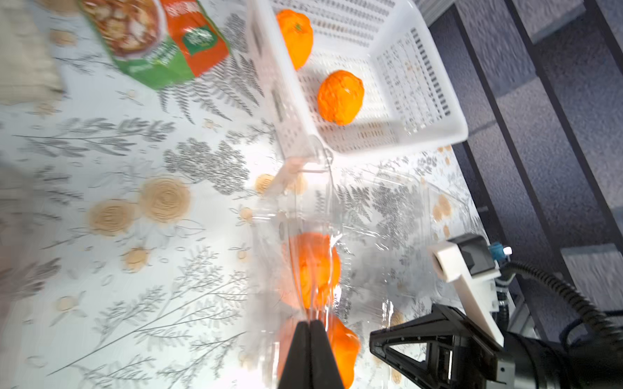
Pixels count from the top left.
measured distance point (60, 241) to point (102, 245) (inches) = 1.0
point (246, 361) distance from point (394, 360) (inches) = 5.7
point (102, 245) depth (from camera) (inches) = 7.3
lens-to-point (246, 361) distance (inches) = 8.6
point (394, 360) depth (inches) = 9.2
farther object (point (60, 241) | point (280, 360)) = point (280, 360)
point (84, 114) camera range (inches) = 8.0
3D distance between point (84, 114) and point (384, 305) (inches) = 15.4
